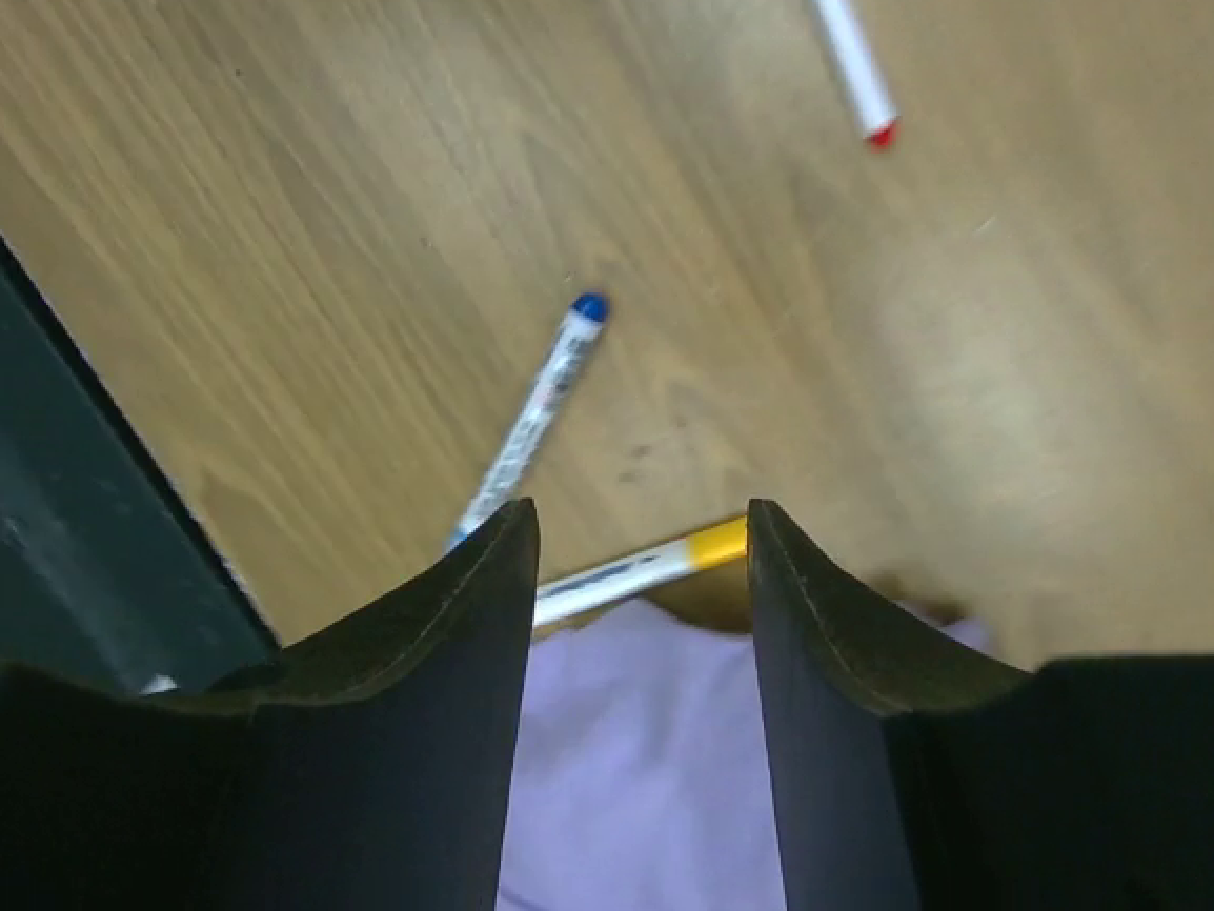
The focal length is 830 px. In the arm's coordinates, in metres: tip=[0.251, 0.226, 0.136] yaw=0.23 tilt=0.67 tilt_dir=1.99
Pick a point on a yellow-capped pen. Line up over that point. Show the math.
Yellow-capped pen: pixel (718, 543)
Spot straight below the gripper: (711, 388)
Error right in the picture ≈ 0.003 m
Error up in the picture ≈ -0.051 m
Picture right, in the arm's axes = (cos(yaw), sin(yaw)) = (cos(0.23), sin(0.23)) = (0.974, 0.228)
Picture up, in the arm's axes = (-sin(yaw), cos(yaw)) = (-0.228, 0.974)
Move = error right × picture right + error up × picture up = 0.003 × (0.974, 0.228) + (-0.051) × (-0.228, 0.974) = (0.015, -0.049) m
Target = tip + move = (0.251, 0.226) + (0.015, -0.049) = (0.266, 0.177) m
Length of the move = √(0.015² + (-0.049)²) = 0.051 m
Lined up to begin with (within 0.02 m)? 0.051 ≥ 0.02, so no
